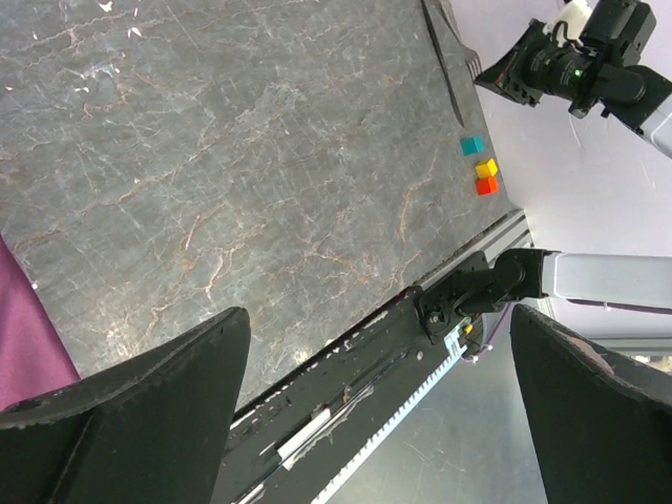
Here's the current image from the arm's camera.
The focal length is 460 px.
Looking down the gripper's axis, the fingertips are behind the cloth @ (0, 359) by 43 mm.
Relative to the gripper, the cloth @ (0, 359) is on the left.
